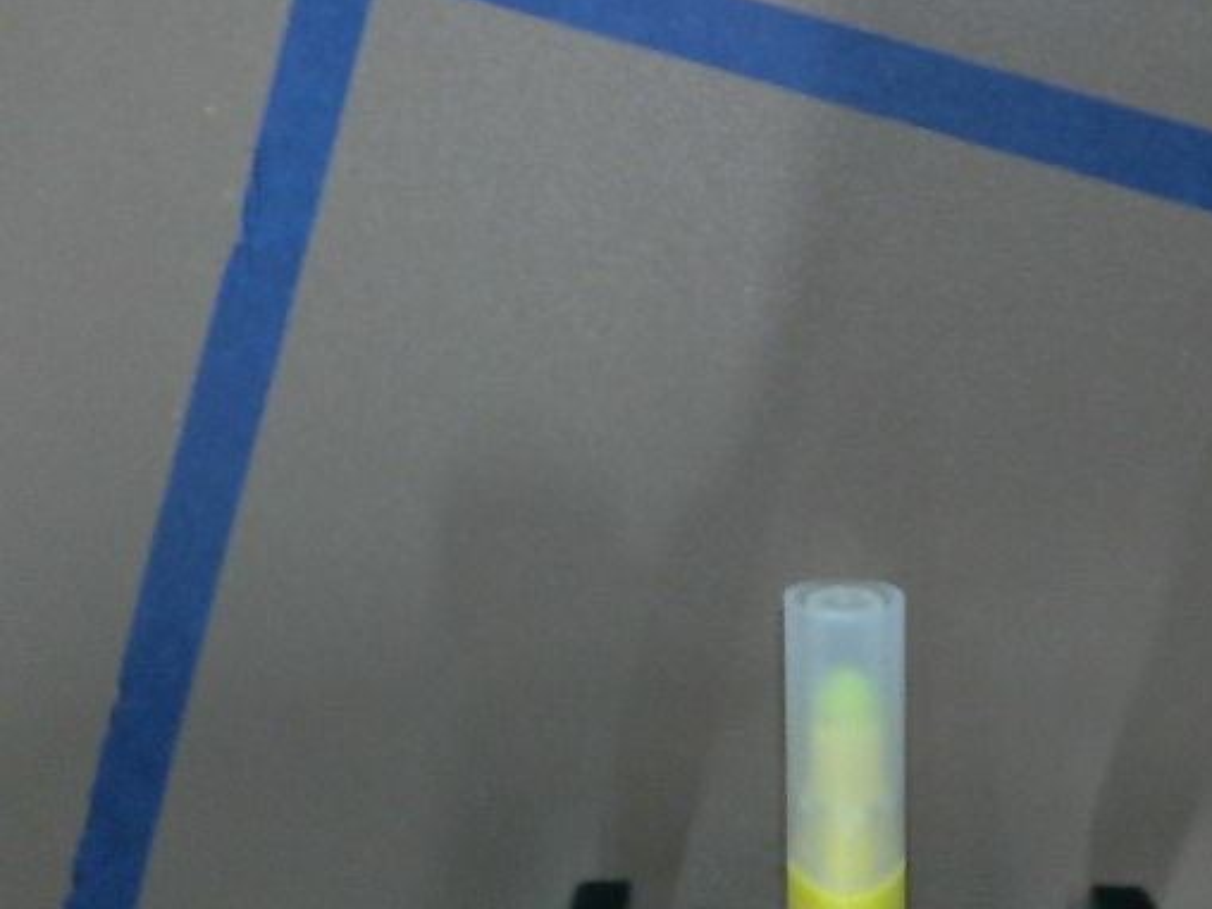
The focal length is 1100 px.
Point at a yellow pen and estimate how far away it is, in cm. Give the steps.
Position in the image: (845, 664)
Endpoints: (788, 745), (903, 745)
Span in pixels = 903 − 788 = 115 px
Real span ≈ 1.5 cm
Distance from the camera = focal length × real span ÷ span in pixels = 1100 × 1.5 ÷ 115 = 14.3 cm
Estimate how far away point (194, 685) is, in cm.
15.3
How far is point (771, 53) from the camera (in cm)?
14.5
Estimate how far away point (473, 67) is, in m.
0.146
